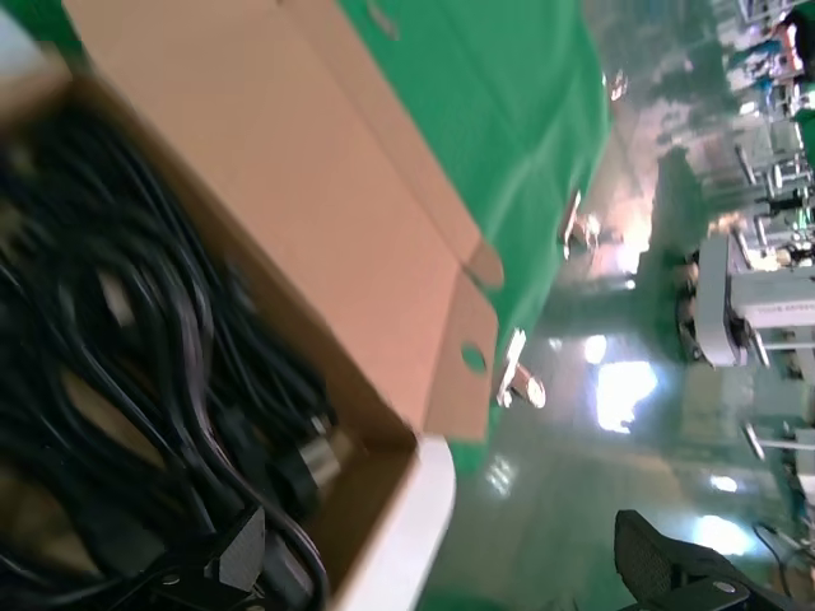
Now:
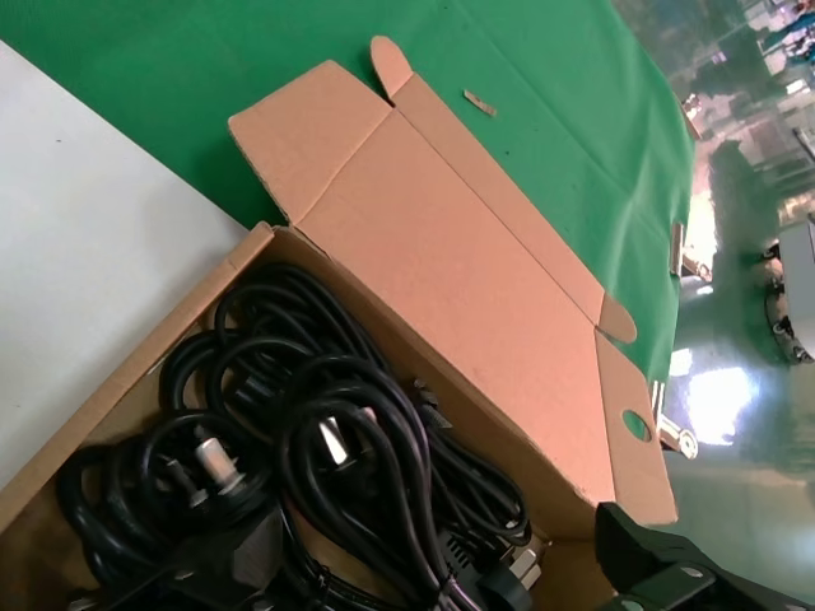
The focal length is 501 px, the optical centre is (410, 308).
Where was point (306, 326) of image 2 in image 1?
[106, 180]
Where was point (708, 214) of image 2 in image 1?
[648, 216]
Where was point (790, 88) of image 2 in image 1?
[742, 108]
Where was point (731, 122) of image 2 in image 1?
[686, 131]
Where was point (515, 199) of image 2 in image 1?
[400, 125]
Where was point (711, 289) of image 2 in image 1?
[633, 284]
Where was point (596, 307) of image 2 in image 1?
[467, 247]
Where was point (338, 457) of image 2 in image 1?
[114, 310]
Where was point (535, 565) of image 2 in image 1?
[334, 462]
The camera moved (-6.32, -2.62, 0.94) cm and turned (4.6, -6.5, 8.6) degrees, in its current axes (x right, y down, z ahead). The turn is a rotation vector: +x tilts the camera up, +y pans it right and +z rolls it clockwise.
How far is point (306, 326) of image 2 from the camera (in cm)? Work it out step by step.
Same point in image 1: (106, 180)
Lens distortion: small
Without the rotation = (106, 180) rotated by (-4.6, 6.5, -8.6) degrees = (171, 267)
Shift in x = 171 − 306 = -135 px
Pixels from centre = 171 − 410 = -239 px
Depth = (focal length × move right − pixels from centre × move ahead) ÷ shift = (501 × (-6.32) − (-239) × 0.94) ÷ (-135) = (-3166.32 − (-224.66)) ÷ (-135) = -2941.66 ÷ (-135) = 21.8 cm
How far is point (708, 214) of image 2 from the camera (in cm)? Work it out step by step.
Same point in image 1: (648, 216)
Lens distortion: small
Without the rotation = (648, 216) rotated by (-4.6, 6.5, -8.6) degrees = (703, 212)
Shift in x = 703 − 708 = -5 px, too small to triangulate
Estimated depth ≈ 298.5 cm
